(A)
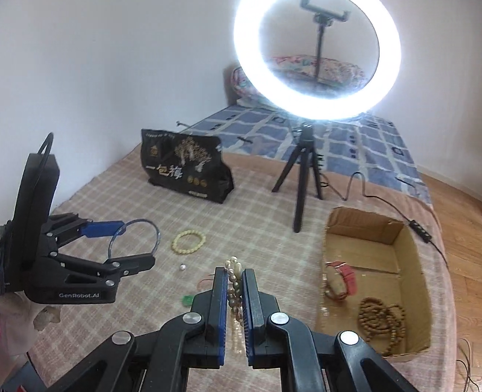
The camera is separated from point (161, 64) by 28.4 inches.
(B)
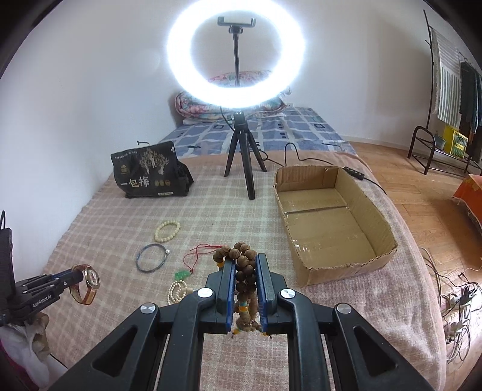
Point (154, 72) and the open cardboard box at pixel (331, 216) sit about 46.9 inches from each other.
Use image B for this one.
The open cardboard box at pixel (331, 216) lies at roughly 13.9 inches from the camera.
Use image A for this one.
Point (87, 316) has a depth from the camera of 10.6 inches.
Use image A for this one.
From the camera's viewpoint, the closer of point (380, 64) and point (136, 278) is point (380, 64).
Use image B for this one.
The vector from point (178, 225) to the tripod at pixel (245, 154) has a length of 8.6 inches.
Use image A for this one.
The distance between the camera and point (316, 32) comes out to 46.3 inches.
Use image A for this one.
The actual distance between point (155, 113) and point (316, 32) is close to 48.0 inches.
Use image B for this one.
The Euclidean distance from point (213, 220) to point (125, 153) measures 12.7 inches.
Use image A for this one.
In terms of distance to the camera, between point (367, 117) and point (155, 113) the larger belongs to point (367, 117).
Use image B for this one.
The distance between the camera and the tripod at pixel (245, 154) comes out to 16.4 inches.
